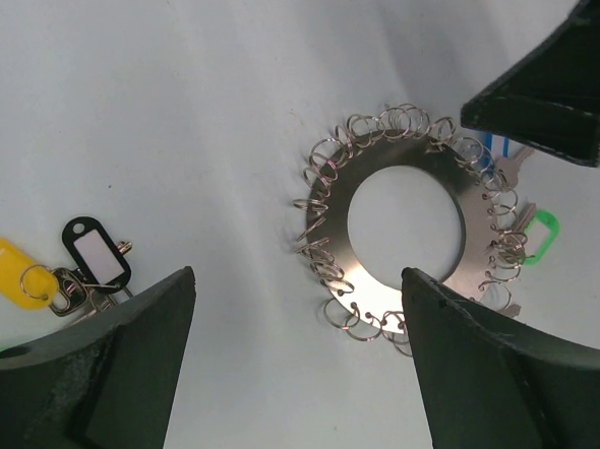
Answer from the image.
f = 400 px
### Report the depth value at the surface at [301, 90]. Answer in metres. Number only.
0.273

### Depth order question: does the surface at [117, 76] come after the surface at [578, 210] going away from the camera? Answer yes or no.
no

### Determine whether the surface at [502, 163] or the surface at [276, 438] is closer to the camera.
surface at [276, 438]

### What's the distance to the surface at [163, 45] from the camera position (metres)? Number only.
0.256

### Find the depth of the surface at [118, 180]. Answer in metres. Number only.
0.233

